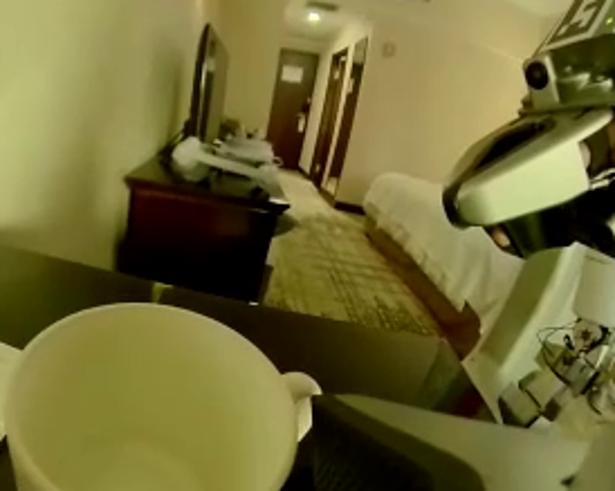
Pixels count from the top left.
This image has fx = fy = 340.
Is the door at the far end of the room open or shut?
The door at the far end is shut.

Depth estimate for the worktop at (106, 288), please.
It's roughly 0.26 m from the lens.

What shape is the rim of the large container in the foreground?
The rim is round.

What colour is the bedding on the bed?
The bedding is white.

